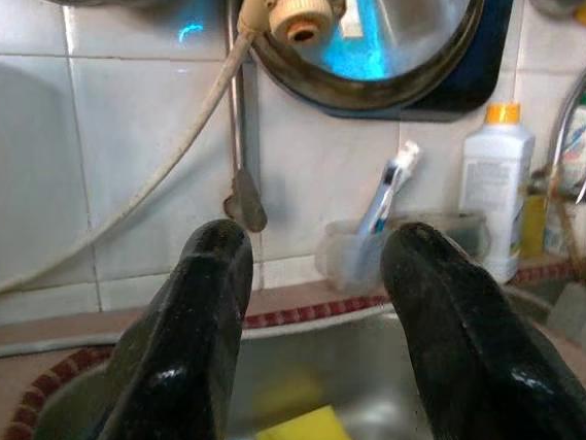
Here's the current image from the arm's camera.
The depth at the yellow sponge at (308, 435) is 463 mm.
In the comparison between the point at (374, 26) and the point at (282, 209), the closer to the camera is the point at (374, 26).
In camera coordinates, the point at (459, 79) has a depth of 510 mm.
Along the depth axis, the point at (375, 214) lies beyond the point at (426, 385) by 408 mm.
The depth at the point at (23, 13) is 384 mm.
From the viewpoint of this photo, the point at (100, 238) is 451 mm away.
